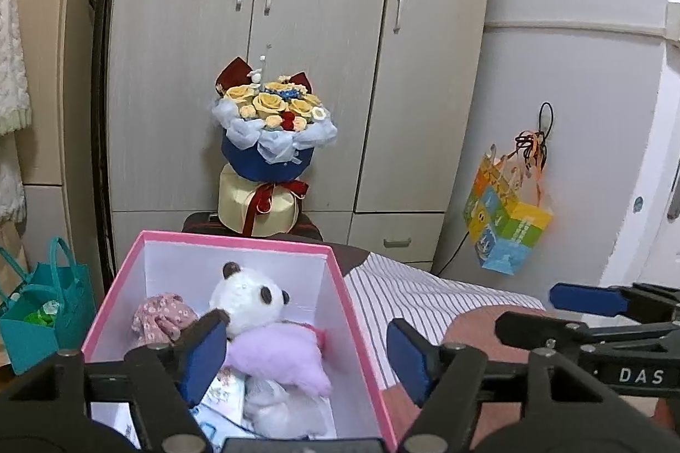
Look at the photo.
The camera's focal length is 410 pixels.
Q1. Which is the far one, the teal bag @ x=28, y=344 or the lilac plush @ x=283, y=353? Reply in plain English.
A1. Seen from the camera, of the teal bag @ x=28, y=344 and the lilac plush @ x=283, y=353 the further one is the teal bag.

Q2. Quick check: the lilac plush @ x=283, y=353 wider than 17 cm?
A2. No

